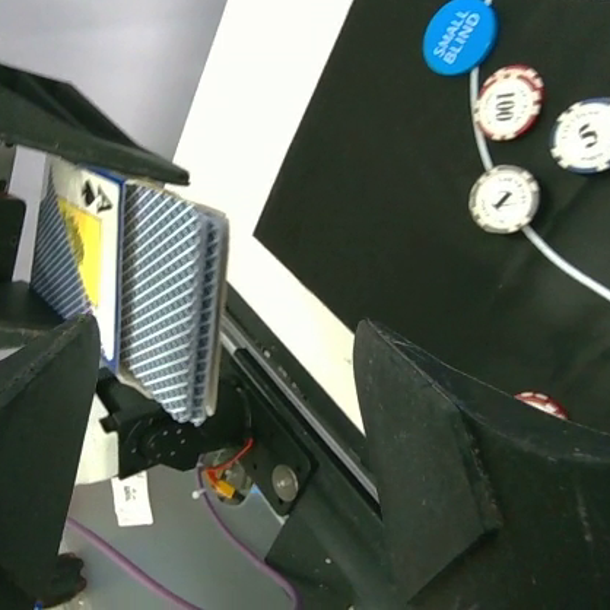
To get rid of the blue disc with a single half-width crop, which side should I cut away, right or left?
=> right
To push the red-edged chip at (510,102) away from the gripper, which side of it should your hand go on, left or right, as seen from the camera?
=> left
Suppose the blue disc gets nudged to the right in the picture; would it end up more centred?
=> no
